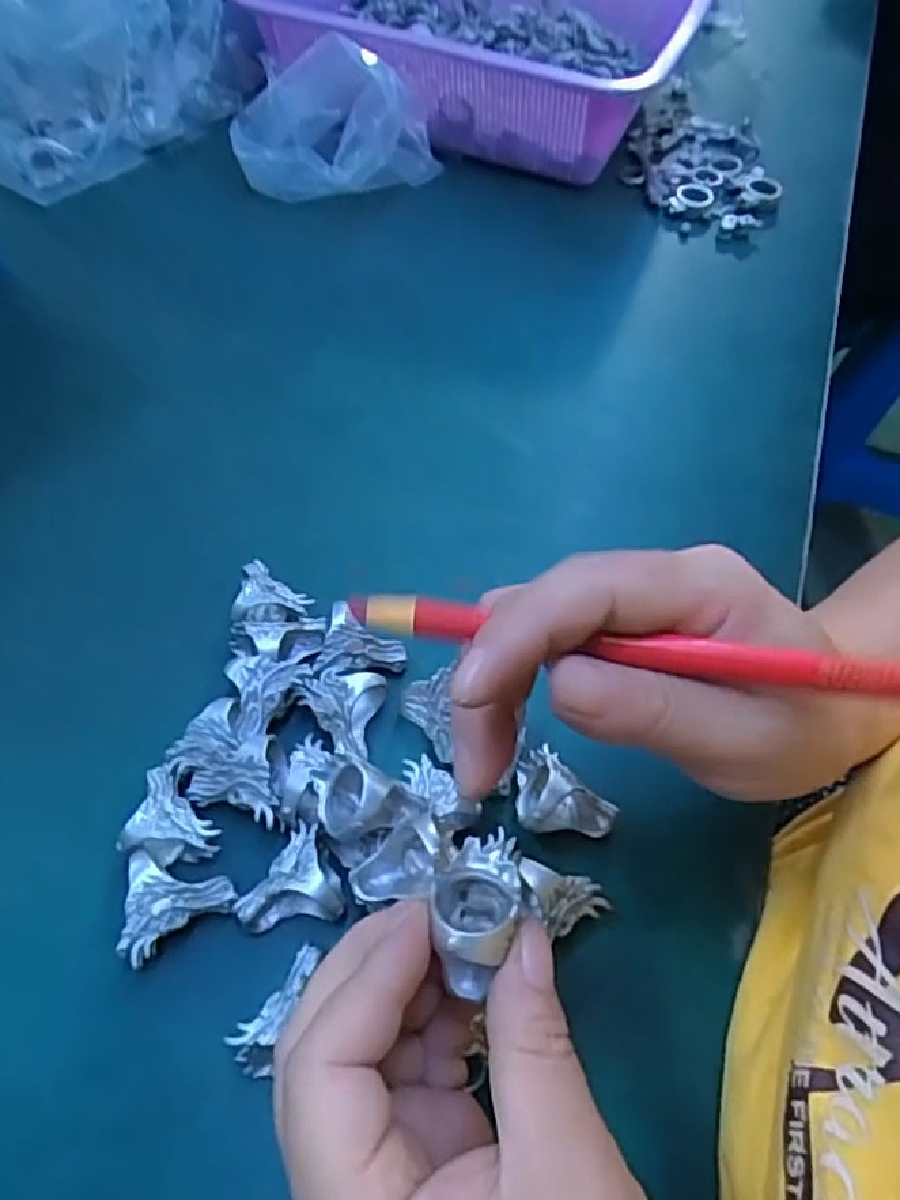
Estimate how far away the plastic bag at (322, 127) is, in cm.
51.0
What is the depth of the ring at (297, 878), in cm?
27.9
